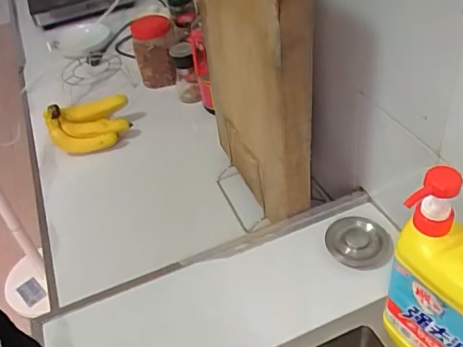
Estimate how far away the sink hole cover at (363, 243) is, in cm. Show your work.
Edges: (325, 243), (393, 243)
Actual size ~ 9.3 cm
Apparent size = 393 - 325 = 68 px
Focal length ~ 470 px
Depth = focal length * actual size / apparent size = 470 * 9.3 / 68 = 64.3 cm
